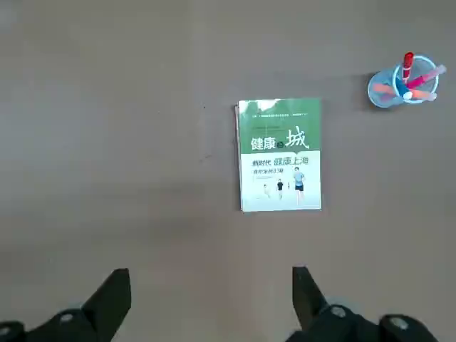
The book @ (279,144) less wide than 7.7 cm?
no

